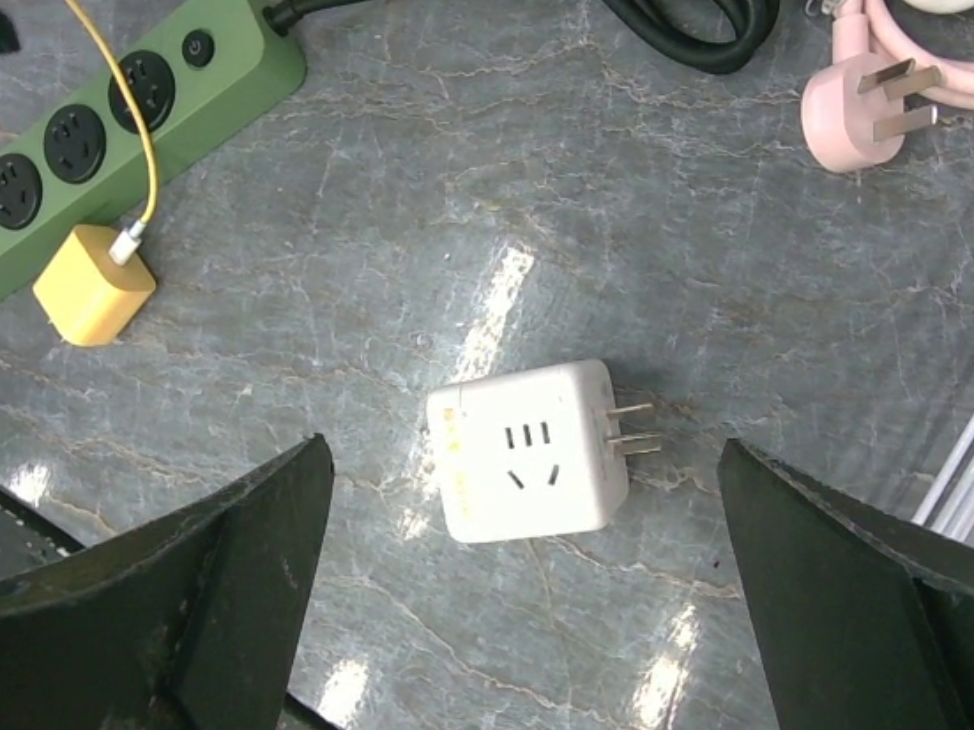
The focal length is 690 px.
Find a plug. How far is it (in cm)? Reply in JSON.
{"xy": [531, 448], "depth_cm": 23.2}
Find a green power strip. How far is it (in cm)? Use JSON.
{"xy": [232, 68], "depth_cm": 29.4}
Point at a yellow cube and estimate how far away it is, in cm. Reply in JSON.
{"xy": [87, 294], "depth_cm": 32.3}
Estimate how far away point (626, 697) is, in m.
0.284
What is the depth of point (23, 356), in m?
0.375
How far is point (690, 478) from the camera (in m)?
0.273
